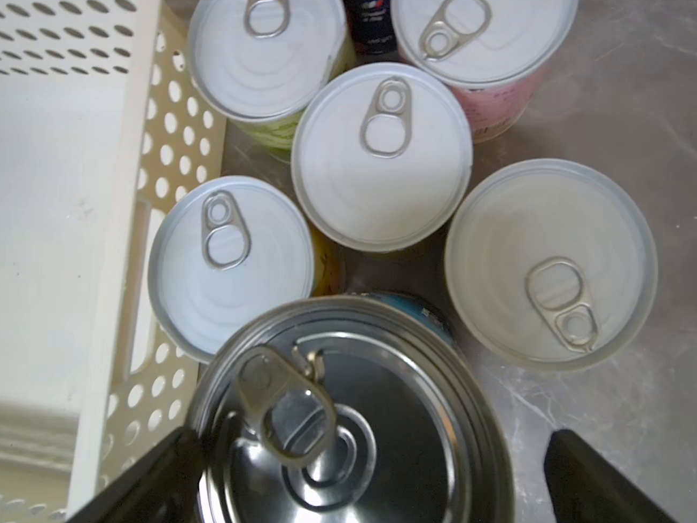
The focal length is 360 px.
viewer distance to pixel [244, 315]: 15.0 centimetres
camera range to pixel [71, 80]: 24.3 centimetres
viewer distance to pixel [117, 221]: 14.4 centimetres
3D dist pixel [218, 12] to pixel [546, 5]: 14.4 centimetres
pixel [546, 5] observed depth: 13.8 centimetres
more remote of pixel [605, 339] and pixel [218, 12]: Pixel [218, 12]
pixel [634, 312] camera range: 12.6 centimetres
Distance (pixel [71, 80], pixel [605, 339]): 33.0 centimetres
